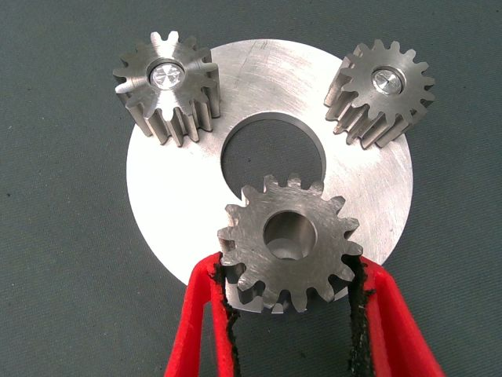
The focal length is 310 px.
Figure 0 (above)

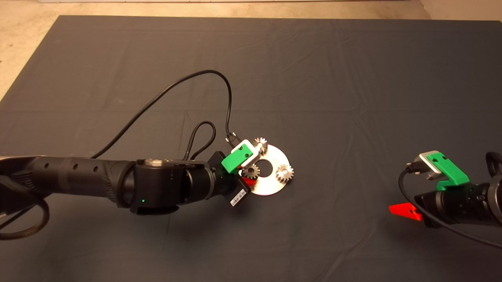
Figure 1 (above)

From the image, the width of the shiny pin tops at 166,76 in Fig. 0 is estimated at 1.4 centimeters.
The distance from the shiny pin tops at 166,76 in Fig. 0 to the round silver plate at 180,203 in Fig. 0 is 5.9 centimeters.
